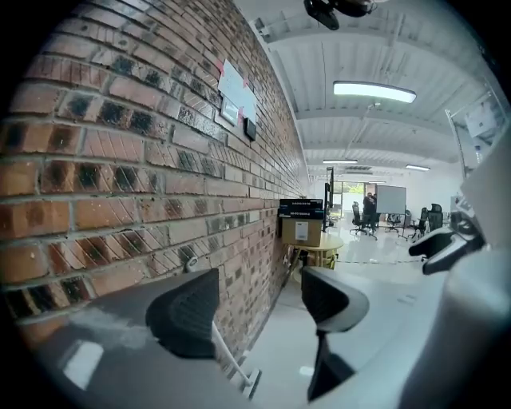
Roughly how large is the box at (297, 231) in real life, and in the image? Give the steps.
Physical span ~ 30.7 cm
Opposite edges: (282, 230), (320, 233)
Apparent span = sqrt((320 - 282)**2 + (233 - 230)**2) = 38 px
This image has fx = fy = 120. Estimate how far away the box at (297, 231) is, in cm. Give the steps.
Depth = focal length * physical span / apparent span = 120 * 30.7 / 38 = 96.9 cm
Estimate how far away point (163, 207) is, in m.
0.220
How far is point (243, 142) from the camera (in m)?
0.481
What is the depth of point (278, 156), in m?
0.951
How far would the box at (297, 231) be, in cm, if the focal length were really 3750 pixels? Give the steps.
Depth = focal length * physical span / apparent span = 3750 * 30.7 / 38 = 3029.6 cm
